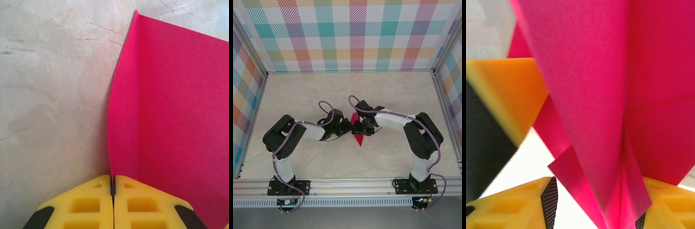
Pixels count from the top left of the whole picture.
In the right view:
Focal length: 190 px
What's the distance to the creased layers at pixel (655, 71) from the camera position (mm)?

Its depth is about 76 mm.

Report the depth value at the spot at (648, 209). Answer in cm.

Roughly 6.3 cm.

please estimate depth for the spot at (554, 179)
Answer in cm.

Looks like 8.9 cm.

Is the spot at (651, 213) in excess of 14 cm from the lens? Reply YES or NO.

NO

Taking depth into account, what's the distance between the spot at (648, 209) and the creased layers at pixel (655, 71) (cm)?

Roughly 5.3 cm in a straight line.

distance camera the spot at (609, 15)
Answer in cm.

It's about 6.2 cm away.

